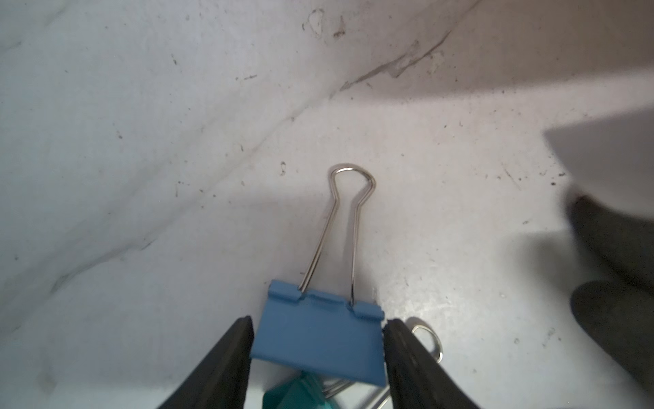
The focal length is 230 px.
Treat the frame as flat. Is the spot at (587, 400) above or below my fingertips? Below.
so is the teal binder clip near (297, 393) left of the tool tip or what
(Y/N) Y.
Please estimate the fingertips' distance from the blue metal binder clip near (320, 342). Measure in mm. About 6 millimetres.
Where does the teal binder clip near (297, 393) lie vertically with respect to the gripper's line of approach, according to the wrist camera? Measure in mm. 22 millimetres down.
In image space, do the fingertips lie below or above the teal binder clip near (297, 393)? Above.
